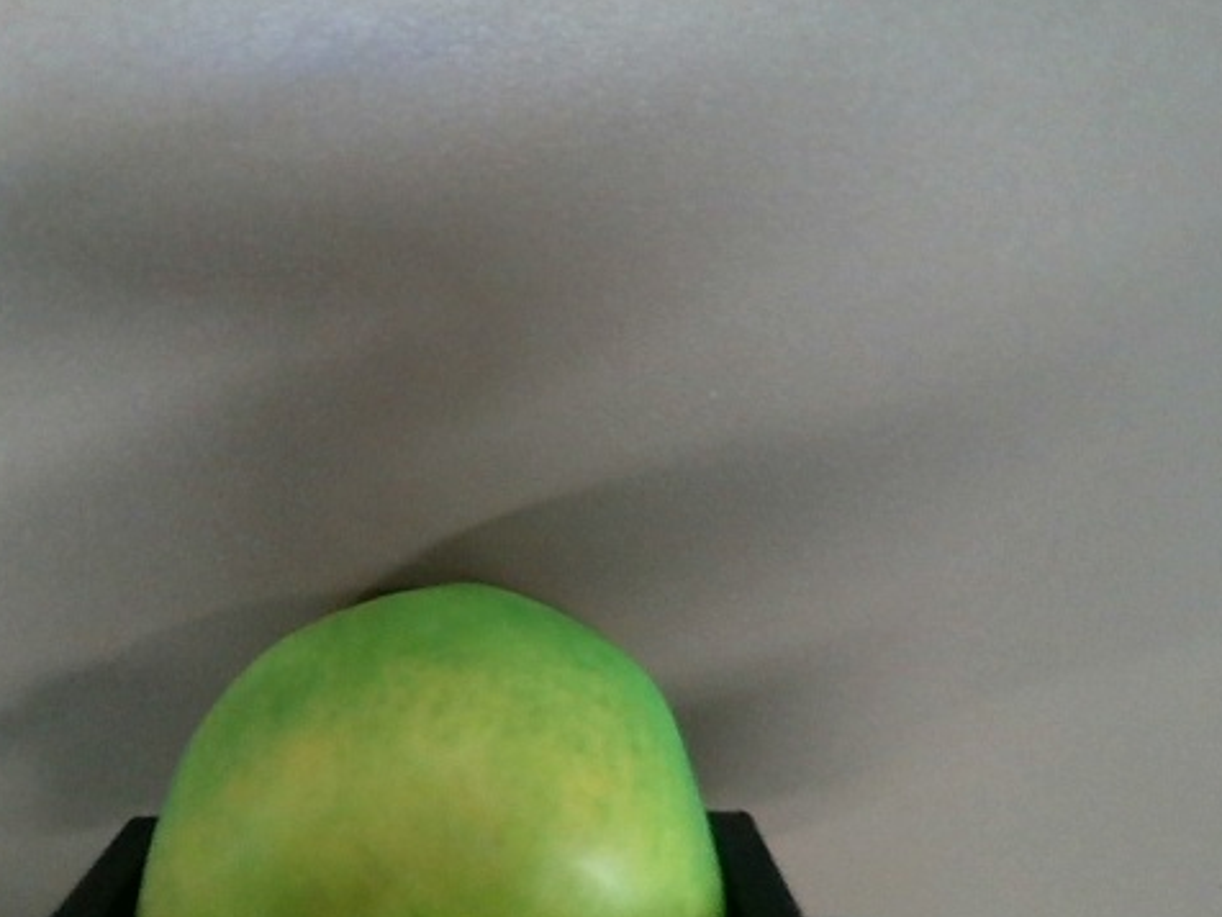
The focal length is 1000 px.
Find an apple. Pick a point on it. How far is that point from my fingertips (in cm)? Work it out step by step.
Where the fingertips would meet: at (441, 843), depth ≈ 16.4 cm
Apple: at (430, 874), depth ≈ 10.6 cm
Forward = object depth - fingertip depth = 10.6 - 16.4 = -5.8 cm
Right of the fingertips ≈ 0.3 cm
Down from the fingertips ≈ -1.8 cm
Distance = √(forward² + right² + down²) = √((-5.8)² + 0.3² + (-1.8)²) = 6.1 cm
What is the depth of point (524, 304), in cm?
14.3
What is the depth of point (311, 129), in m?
0.131
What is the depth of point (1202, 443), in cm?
16.0
